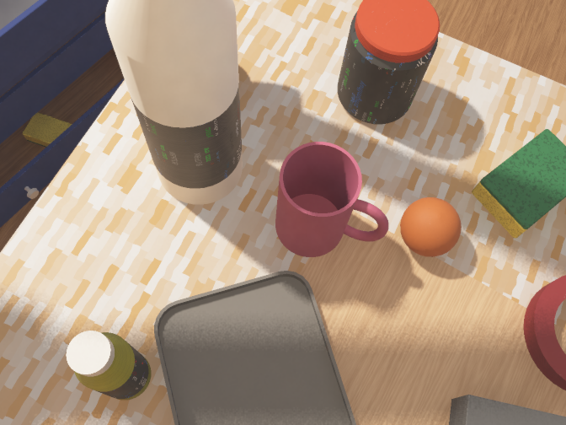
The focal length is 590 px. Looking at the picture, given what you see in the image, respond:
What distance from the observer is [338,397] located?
540mm

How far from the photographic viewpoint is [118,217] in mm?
599

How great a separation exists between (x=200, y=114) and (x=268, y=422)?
0.277 m

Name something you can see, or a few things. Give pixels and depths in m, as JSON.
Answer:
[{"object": "mug", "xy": [321, 190], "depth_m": 0.601}, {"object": "ball", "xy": [430, 227], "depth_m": 0.549}, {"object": "bottle", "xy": [109, 364], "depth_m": 0.424}, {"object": "jar", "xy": [387, 58], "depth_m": 0.547}]

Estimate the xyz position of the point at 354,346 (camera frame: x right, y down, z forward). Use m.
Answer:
(0.068, 0.127, 0.561)

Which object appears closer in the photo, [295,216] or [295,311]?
[295,216]

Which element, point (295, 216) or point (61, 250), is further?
point (61, 250)

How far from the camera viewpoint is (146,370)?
20.42 inches

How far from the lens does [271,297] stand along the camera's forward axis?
572mm

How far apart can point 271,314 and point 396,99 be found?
250 millimetres

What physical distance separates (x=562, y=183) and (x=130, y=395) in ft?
1.522

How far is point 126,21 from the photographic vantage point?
0.382 meters

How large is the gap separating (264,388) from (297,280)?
0.106 metres

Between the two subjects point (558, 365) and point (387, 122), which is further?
point (387, 122)

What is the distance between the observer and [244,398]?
53.6 centimetres

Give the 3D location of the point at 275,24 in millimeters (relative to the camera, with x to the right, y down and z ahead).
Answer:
(-8, -220, 698)

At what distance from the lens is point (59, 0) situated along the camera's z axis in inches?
44.80

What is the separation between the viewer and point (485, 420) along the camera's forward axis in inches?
19.41
